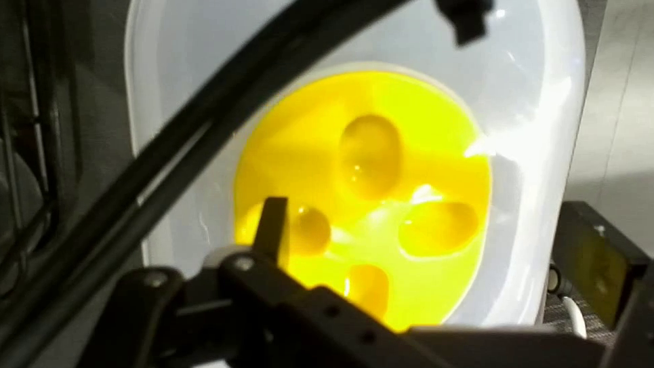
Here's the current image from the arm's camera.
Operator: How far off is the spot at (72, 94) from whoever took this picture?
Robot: Maybe 10.2 in.
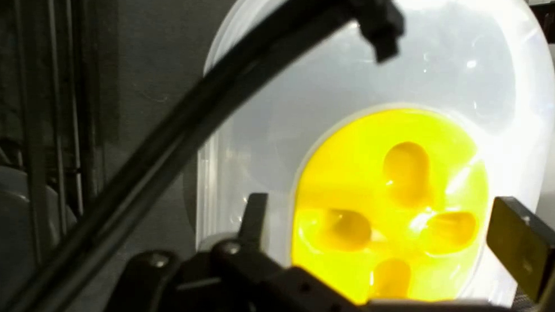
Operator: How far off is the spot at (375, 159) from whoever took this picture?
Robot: Maybe 6.8 in.
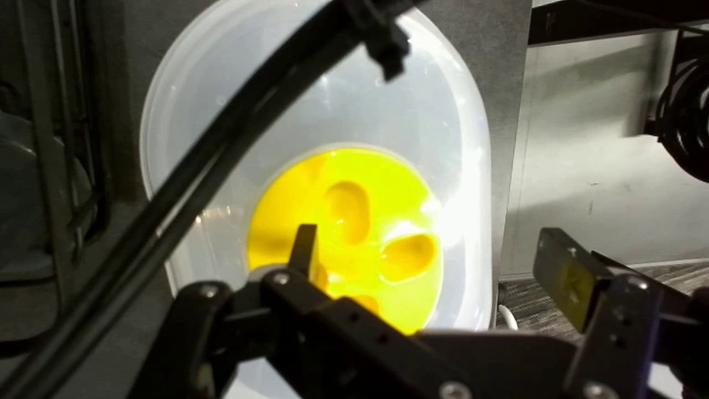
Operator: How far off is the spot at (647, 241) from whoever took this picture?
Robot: Maybe 58.6 in.
